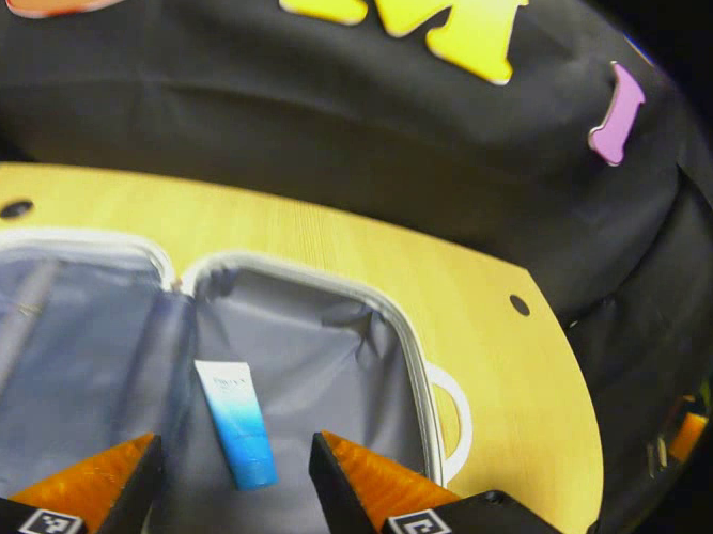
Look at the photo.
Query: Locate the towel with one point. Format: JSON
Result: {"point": null}
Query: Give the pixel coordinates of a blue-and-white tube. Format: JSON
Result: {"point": [235, 423]}
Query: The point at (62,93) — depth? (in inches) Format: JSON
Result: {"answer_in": 11.5}
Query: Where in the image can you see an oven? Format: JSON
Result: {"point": null}
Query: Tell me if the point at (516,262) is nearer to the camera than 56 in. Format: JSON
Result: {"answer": true}
